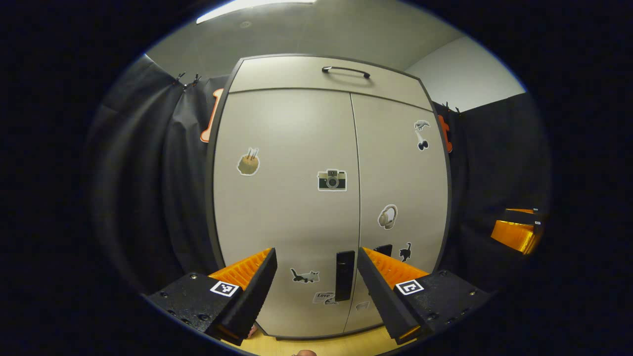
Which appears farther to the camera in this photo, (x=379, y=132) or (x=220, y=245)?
(x=379, y=132)

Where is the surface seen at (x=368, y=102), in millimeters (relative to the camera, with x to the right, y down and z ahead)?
(109, -184, 278)

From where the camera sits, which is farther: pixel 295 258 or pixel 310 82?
pixel 310 82

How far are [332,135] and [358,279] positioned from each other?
0.303 m

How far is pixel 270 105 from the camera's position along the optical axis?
249mm

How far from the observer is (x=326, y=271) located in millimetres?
234

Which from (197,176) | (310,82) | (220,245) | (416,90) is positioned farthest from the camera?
(197,176)

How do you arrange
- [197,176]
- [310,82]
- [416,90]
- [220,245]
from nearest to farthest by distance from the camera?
[220,245] → [310,82] → [416,90] → [197,176]

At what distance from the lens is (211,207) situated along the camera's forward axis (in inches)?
8.49

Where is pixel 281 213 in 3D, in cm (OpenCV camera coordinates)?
(-5.2, 5.7, 23.3)

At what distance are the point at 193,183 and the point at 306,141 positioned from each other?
1.736 feet

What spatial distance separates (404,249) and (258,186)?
1.032ft

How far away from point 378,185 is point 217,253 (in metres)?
0.313

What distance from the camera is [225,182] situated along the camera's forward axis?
0.736 feet

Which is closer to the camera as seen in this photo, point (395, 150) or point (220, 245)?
point (220, 245)

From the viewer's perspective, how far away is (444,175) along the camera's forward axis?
29.1cm

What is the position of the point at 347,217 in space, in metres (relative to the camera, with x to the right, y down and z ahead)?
(0.051, 0.068, 0.247)

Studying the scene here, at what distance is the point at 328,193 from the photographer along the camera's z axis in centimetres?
24.6

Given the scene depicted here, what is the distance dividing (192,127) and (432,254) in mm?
990

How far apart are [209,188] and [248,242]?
0.118 meters

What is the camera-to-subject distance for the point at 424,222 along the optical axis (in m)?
0.274

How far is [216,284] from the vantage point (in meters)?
0.060

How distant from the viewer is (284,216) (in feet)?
0.765
